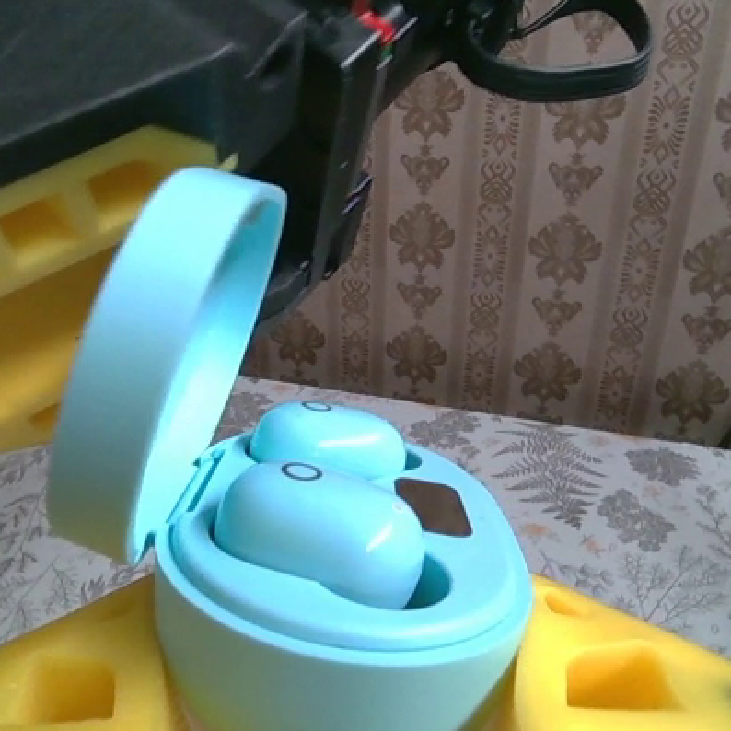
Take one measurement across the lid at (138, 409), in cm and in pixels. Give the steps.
Actual span ≈ 3.6 cm
Edges: (88, 546), (227, 173)
Span in the image = √((227 - 88)² + (546 - 173)²) = 398 px
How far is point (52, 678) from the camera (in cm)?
6.7
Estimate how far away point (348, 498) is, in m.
0.07
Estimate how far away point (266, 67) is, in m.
0.08
